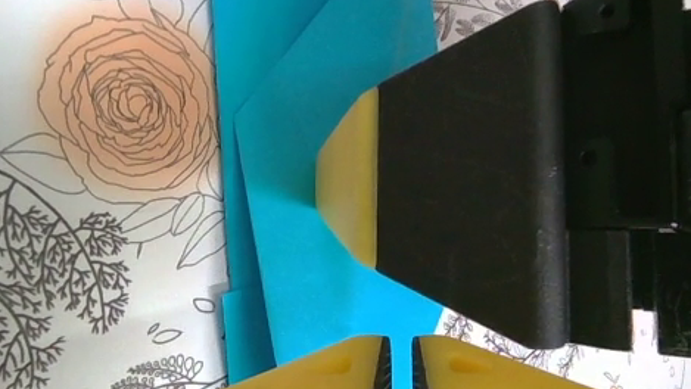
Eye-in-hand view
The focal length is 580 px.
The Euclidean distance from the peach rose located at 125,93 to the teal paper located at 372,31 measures 0.08 meters.
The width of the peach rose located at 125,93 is 0.04 meters.
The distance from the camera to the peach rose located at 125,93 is 0.12 meters.
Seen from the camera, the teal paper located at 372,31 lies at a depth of 0.17 meters.
